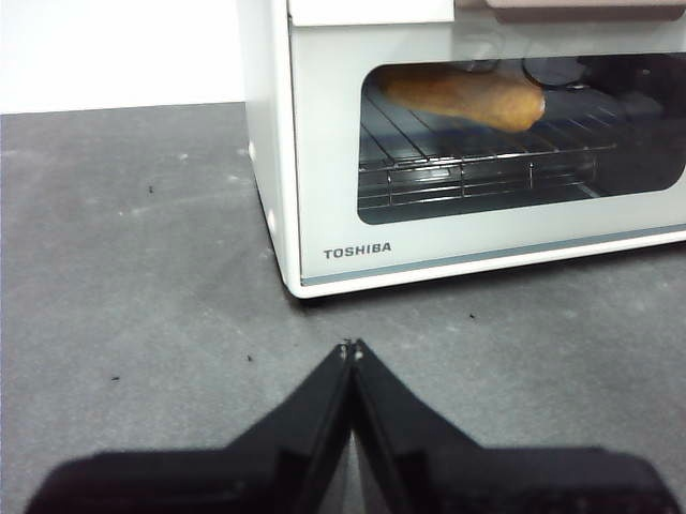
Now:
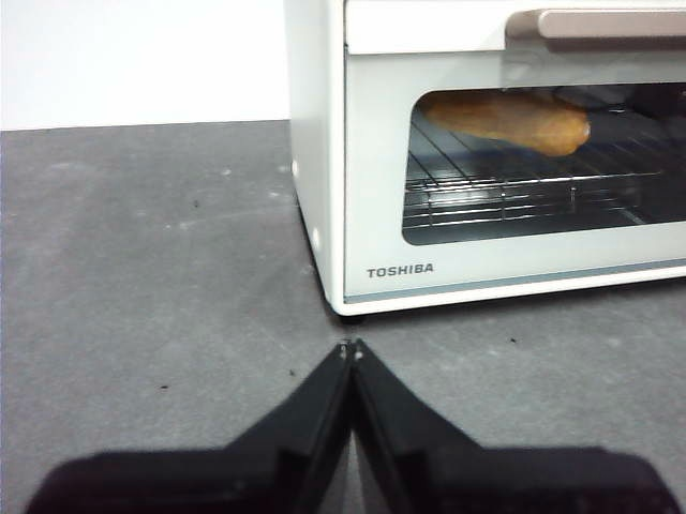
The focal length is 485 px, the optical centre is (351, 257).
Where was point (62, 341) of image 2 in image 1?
[8, 335]
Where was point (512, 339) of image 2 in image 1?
[471, 315]
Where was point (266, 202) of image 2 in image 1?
[224, 186]
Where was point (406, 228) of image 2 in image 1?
[363, 208]
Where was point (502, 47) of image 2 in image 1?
[451, 19]
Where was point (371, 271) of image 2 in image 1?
[328, 252]
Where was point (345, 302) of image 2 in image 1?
[302, 284]
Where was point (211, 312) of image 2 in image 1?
[166, 299]
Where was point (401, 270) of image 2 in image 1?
[358, 250]
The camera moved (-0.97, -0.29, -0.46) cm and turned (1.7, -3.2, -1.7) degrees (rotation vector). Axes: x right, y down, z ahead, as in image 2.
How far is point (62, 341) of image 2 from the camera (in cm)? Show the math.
Same point in image 1: (8, 335)
Lens distortion: small
With the camera's turn undone = (8, 335) rotated by (-1.7, 3.2, 1.7) degrees = (43, 337)
Disparity in x = 43 - 62 = -19 px
Pixels from centre = 43 - 351 = -308 px
Depth = (focal length × move right - pixels from centre × move ahead) / disparity = (485 × (-0.97) - (-308) × (-0.46)) / (-19) = (-470.45 - 141.68) / (-19) = -612.13 / (-19) = 32.2 cm
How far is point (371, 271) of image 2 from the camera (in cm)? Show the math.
Same point in image 1: (328, 252)
Lens distortion: small
With the camera's turn undone = (328, 252) rotated by (-1.7, 3.2, 1.7) degrees = (355, 266)
Disparity in x = 355 - 371 = -16 px
Pixels from centre = 355 - 351 = 4 px
Depth = (focal length × move right - pixels from centre × move ahead) / disparity = (485 × (-0.97) - 4 × (-0.46)) / (-16) = (-470.45 - (-1.84)) / (-16) = -468.61 / (-16) = 29.3 cm
